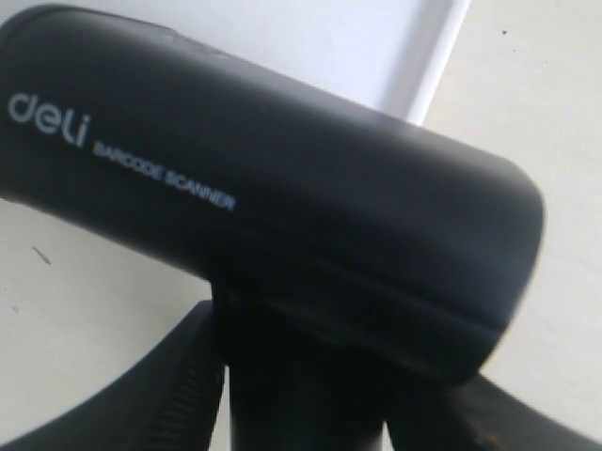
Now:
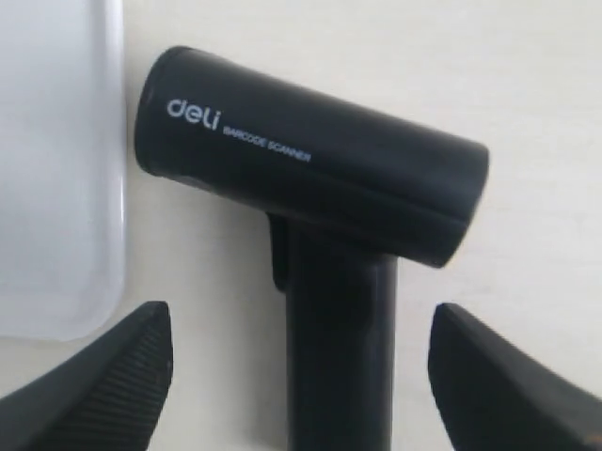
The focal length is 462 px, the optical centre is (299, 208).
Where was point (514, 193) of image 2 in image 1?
out of view
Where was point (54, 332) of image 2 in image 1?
hidden
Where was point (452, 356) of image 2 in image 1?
on the gripper
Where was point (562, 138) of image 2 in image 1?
out of view
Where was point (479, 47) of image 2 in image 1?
out of view
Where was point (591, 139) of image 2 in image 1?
out of view
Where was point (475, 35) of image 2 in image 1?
out of view
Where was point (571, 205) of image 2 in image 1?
out of view
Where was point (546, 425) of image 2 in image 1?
on the gripper
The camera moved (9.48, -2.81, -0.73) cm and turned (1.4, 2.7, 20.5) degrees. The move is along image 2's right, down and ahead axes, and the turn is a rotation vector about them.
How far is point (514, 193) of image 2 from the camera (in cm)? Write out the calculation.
Same point in image 1: out of view, so can't triangulate
Depth ≈ 18.0 cm
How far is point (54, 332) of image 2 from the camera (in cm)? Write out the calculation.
Same point in image 1: hidden, so can't triangulate
Depth ≈ 21.7 cm
